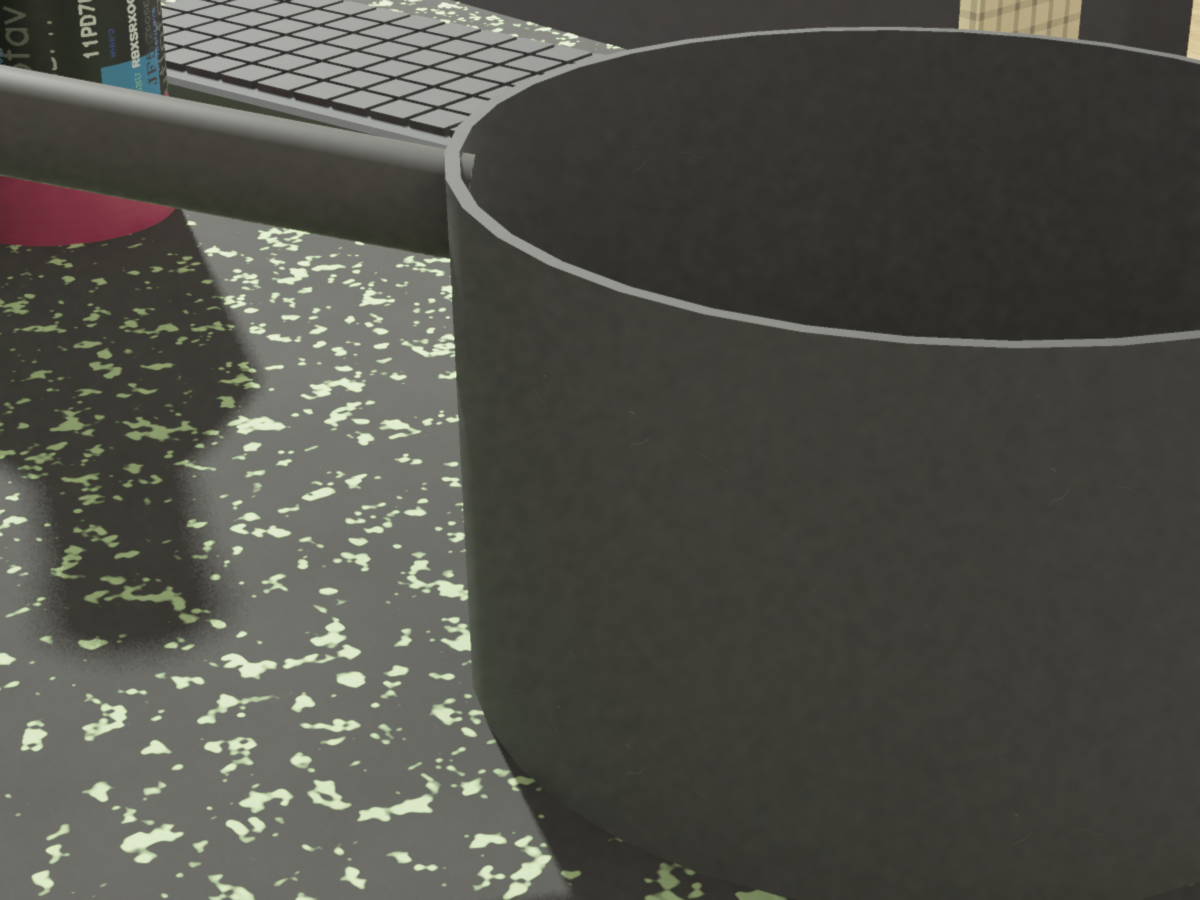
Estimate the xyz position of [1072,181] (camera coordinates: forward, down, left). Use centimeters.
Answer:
(54.7, -6.5, -11.4)

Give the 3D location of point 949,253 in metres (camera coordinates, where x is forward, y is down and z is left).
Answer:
(0.565, -0.049, -0.087)

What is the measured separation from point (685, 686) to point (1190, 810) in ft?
0.32

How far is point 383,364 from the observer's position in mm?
650

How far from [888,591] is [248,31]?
0.59m

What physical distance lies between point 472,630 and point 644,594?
8.0 cm

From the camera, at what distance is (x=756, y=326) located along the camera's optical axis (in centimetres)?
37.5

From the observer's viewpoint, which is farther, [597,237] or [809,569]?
[597,237]

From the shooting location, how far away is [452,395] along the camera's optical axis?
2.070 ft

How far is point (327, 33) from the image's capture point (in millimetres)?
912

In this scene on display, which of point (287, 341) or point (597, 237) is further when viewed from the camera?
point (287, 341)

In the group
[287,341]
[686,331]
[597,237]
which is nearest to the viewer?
[686,331]

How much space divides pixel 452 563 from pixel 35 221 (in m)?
0.26

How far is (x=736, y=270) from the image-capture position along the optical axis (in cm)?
56.1

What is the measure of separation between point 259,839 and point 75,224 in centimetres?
34.8

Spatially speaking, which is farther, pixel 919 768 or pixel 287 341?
pixel 287 341

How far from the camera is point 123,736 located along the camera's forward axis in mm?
472

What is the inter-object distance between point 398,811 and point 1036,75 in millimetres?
235

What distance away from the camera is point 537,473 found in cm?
42.3

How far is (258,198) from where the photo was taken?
451 mm

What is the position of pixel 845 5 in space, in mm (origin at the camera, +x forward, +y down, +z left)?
(3708, -727, -401)

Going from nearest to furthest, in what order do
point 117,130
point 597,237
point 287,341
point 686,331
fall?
point 686,331, point 117,130, point 597,237, point 287,341

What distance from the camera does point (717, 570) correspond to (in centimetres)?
39.9
